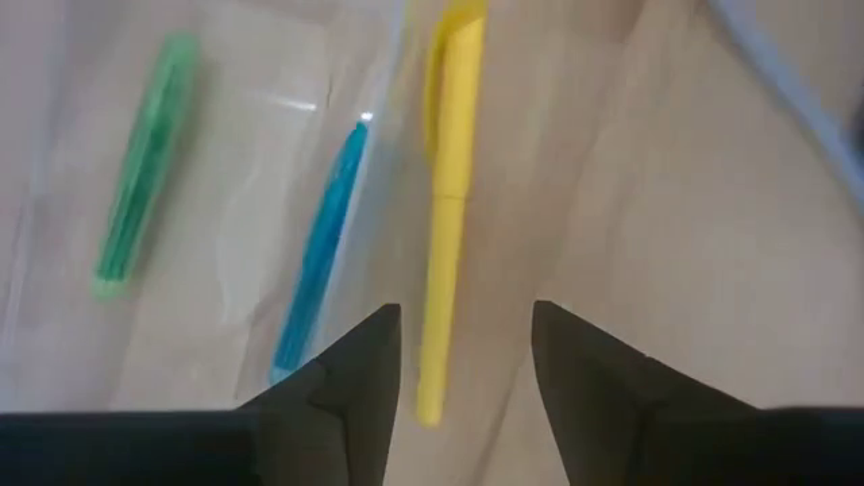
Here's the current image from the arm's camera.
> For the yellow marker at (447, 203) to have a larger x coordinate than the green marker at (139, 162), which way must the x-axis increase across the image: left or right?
right
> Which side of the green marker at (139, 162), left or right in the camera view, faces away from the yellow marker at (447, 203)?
left
